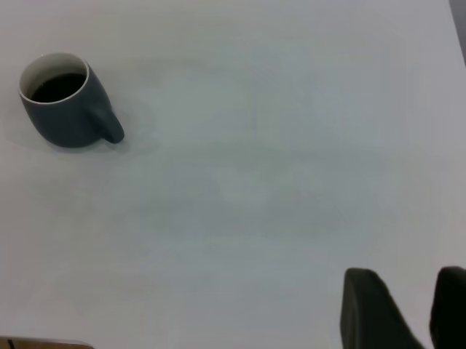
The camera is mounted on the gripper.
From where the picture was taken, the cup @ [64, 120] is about 20.3 in away.
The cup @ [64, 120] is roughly 3.6 in across.
